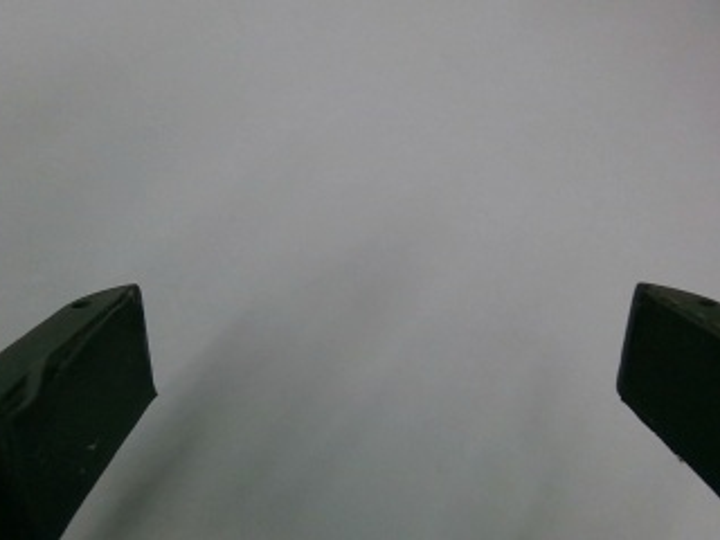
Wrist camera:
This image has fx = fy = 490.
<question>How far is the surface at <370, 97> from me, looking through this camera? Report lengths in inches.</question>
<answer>7.1 inches</answer>
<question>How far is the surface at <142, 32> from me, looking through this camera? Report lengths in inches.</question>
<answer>6.4 inches</answer>
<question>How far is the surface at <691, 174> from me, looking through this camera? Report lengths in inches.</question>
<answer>8.5 inches</answer>
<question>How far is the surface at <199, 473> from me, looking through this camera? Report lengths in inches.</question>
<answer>4.8 inches</answer>
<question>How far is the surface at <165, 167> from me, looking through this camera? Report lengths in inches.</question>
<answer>5.8 inches</answer>
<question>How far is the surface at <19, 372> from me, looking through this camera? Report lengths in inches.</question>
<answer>2.3 inches</answer>
